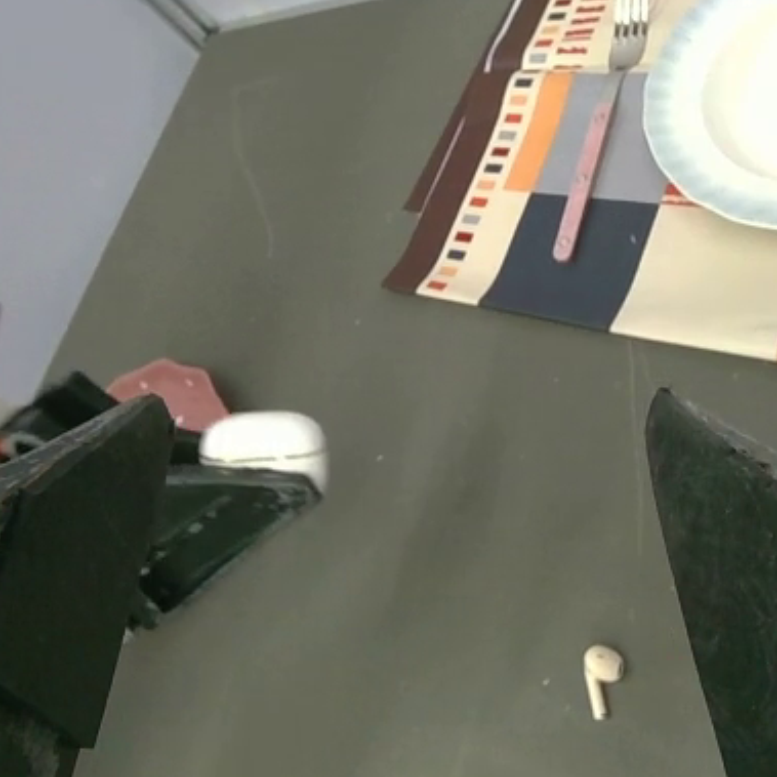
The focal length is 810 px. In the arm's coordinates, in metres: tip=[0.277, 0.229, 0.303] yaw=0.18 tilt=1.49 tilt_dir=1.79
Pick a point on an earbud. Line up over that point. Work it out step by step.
Earbud: at (603, 667)
Spot straight below the gripper: (738, 669)
Error right in the image ≈ -0.059 m
Error up in the image ≈ 0.006 m
Image right, in the arm's axes = (cos(yaw), sin(yaw)) = (cos(0.18), sin(0.18)) = (0.984, 0.179)
Image up, in the arm's axes = (-sin(yaw), cos(yaw)) = (-0.179, 0.984)
Move = error right × image right + error up × image up = -0.059 × (0.984, 0.179) + 0.006 × (-0.179, 0.984) = (-0.059, -0.005) m
New position = tip + move = (0.277, 0.229) + (-0.059, -0.005) = (0.218, 0.224) m
Distance to move = √((-0.059)² + (-0.005)²) = 0.059 m
Lined up before the move (within 0.02 m)? 0.059 ≥ 0.02, so no
